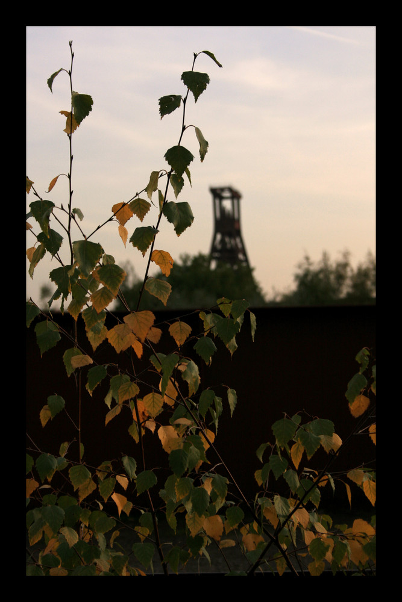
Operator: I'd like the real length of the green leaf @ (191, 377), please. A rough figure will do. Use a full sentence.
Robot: Taking its longest dimension, the green leaf @ (191, 377) measures about 0.04 m.
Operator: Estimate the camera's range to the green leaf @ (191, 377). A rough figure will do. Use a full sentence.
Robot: The camera's distance to the green leaf @ (191, 377) comes out to 1.06 m.
